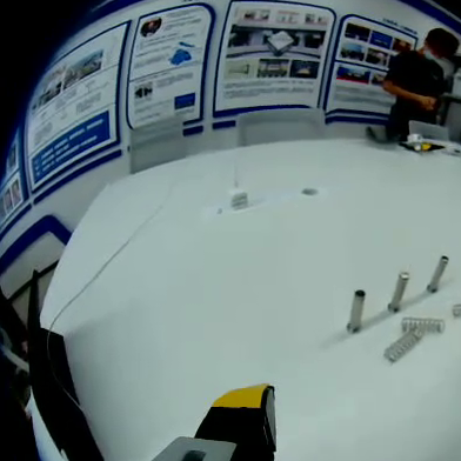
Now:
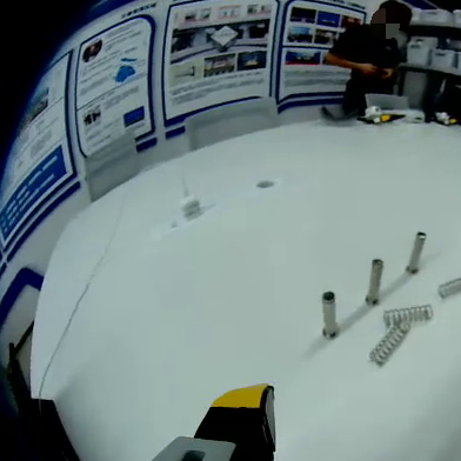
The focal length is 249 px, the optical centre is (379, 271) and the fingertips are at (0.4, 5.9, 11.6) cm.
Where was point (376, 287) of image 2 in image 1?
[399, 297]
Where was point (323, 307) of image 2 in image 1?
[353, 303]
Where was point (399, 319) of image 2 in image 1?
[414, 326]
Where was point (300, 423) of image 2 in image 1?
[310, 407]
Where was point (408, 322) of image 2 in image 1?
[422, 331]
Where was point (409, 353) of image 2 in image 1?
[419, 357]
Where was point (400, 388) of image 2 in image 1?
[406, 385]
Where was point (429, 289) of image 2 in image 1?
[445, 307]
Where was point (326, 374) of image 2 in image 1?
[343, 362]
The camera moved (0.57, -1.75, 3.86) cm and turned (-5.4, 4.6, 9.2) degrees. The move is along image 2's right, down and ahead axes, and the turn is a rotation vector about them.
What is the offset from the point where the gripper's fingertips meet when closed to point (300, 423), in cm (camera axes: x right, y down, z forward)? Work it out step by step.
Match in image 1: (310, 407)
Lens distortion: too large to triangulate
Depth by eye ≈ 17.2 cm
Right of the camera ≈ -6.6 cm
Down from the camera ≈ 12.7 cm
Offset = (right, down, depth) - fingertips = (-6.6, 12.7, 17.2) - (0.4, 5.9, 11.6) = (-7.0, 6.8, 5.6) cm
Would closing now pinch that exact spot? no
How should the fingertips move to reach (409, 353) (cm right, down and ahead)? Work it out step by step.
Match in image 1: (419, 357)
Lens distortion: small
Without the rotation = (419, 357) rotated by (5.4, -4.6, -9.2) degrees = (409, 325)
Shift in y = 325 - 353 = -28 px
Pixels from centre = 325 - 271 = 54 px
Depth = (focal length * move down - pixels from centre * move ahead) / shift = (249 * (-1.75) - 54 * 3.86) / (-28) = (-435.75 - 208.44) / (-28) = -644.19 / (-28) = 23.0 cm
Right of the camera ≈ 3.0 cm
Down from the camera ≈ 7.9 cm
Offset = (right, down, depth) - fingertips = (3.0, 7.9, 23.0) - (0.4, 5.9, 11.6) = (2.6, 2.0, 11.4) cm
Would closing now pinch that exact spot? no
